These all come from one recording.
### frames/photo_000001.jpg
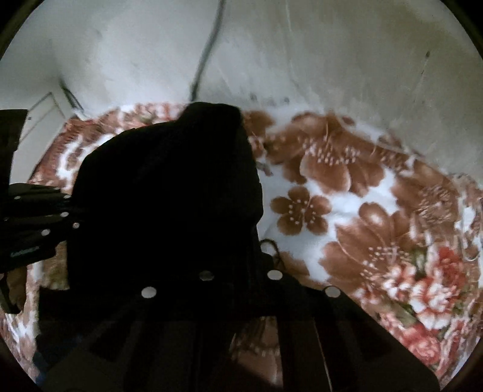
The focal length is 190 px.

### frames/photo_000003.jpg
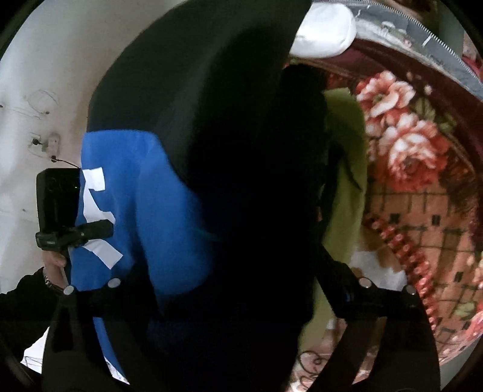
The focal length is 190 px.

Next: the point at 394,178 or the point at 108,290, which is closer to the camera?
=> The point at 108,290.
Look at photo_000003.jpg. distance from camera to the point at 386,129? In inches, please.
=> Roughly 7.0 in.
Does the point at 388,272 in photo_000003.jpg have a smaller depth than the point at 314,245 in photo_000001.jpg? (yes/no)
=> Yes.
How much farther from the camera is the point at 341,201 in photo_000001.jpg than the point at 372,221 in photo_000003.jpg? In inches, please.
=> 2.3 in.
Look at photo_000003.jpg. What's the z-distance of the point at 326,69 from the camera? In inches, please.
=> Roughly 9.6 in.
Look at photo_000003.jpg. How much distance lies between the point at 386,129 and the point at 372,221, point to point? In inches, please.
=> Roughly 4.9 in.
